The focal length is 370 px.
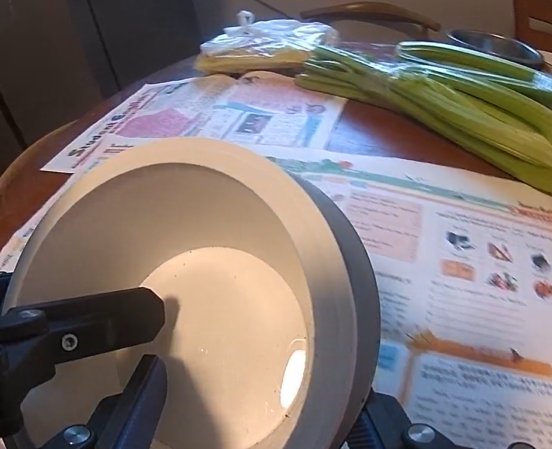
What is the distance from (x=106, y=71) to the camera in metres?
0.868

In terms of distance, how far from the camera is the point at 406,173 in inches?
12.59

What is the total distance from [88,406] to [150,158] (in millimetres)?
85

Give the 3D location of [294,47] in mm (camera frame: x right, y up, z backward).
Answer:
(31, 269, -511)

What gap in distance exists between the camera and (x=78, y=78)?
32.87 inches

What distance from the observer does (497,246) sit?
0.246 m

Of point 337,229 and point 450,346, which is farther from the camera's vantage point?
point 450,346

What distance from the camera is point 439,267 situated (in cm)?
23.7

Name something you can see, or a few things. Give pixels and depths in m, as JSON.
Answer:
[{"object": "newspaper", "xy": [493, 303], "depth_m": 0.210}, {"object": "white bowl", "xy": [229, 303], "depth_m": 0.119}]

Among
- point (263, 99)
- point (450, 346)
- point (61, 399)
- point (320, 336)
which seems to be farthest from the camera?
point (263, 99)

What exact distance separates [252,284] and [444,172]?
10.63 inches

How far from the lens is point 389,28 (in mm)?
1135

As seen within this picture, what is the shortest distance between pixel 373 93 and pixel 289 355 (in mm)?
386

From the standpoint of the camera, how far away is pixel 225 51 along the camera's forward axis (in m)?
0.527

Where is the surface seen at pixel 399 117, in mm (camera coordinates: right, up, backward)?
(146, 129, -406)

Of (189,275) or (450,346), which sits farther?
(450,346)

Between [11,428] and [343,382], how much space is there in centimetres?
7.0

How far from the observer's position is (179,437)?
0.349 ft
